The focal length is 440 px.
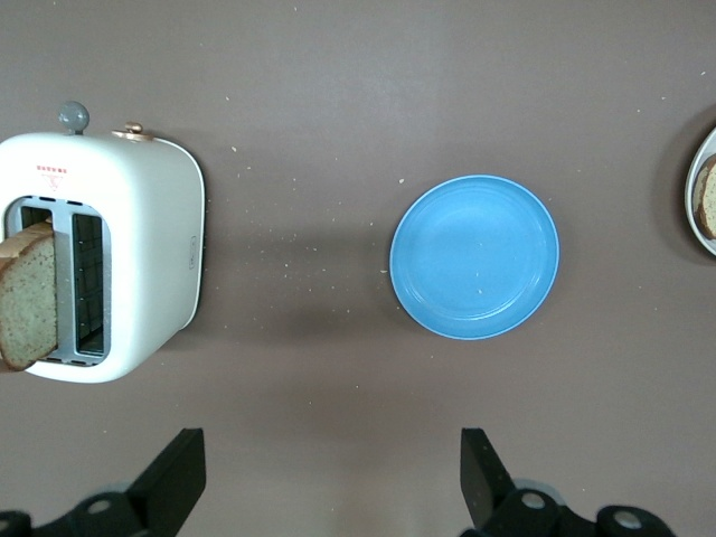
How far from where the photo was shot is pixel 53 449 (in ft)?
1.99

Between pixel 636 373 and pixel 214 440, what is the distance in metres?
0.58

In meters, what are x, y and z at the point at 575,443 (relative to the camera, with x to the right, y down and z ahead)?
(0.298, 0.237, 0.600)

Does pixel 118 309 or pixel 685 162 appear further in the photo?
pixel 685 162

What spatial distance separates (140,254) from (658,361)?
0.63 m

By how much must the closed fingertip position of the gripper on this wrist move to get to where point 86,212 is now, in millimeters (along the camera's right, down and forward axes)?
(-219, -114, 195)

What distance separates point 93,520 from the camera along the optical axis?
98 millimetres

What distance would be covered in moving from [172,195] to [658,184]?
0.54 meters

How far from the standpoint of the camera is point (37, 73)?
0.48 meters

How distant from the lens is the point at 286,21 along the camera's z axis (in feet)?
1.52

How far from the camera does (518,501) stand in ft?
0.34

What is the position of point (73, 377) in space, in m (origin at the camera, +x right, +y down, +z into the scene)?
(-0.265, 0.096, 0.394)

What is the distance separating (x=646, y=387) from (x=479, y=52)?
0.48 m

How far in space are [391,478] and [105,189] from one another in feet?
1.68

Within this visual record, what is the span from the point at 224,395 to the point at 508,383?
1.250 ft

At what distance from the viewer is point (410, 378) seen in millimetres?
574

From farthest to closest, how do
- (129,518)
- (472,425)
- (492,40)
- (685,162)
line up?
(472,425) > (685,162) > (492,40) > (129,518)

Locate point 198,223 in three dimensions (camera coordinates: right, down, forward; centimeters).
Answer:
(-18.7, -5.7, 49.5)

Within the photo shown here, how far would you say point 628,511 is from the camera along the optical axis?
96 millimetres

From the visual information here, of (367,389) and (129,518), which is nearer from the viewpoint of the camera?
(129,518)

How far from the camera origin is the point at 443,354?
56.5 cm

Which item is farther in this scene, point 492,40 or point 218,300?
point 218,300

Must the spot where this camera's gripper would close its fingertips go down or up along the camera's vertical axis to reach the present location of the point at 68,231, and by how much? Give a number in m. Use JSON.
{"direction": "up", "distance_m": 0.098}

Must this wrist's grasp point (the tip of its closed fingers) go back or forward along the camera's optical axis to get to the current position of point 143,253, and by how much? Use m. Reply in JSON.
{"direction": "forward", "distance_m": 0.214}

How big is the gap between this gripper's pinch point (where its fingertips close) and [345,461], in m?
0.49

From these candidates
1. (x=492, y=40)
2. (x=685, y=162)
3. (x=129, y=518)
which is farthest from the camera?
(x=685, y=162)

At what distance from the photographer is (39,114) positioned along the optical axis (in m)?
0.49
